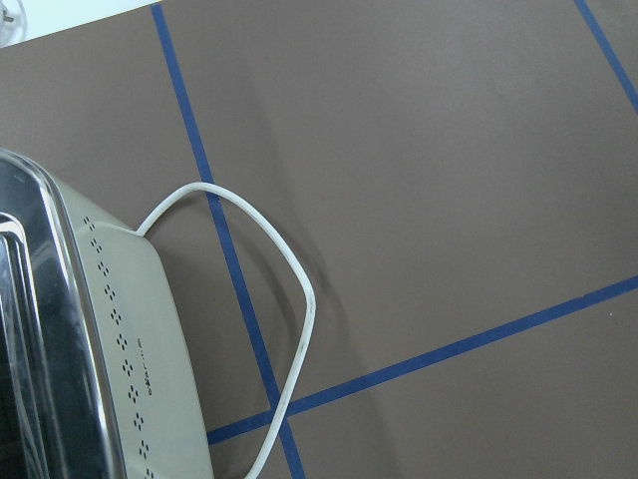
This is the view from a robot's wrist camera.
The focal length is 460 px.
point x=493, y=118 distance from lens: 16.9 inches
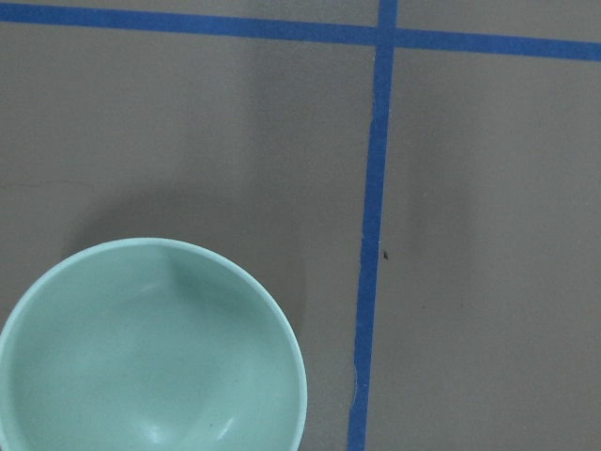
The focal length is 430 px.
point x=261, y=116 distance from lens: 9.3 inches
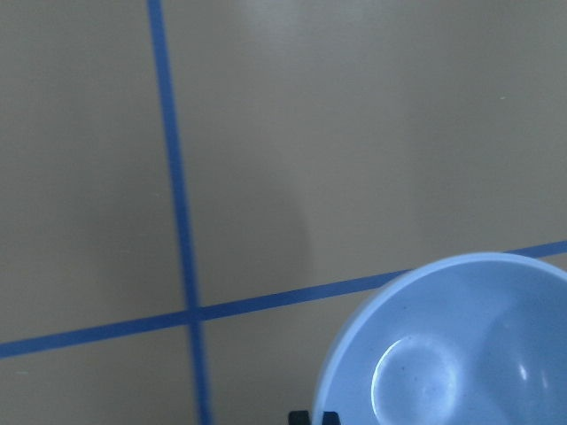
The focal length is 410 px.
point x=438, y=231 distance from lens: 11.9 inches
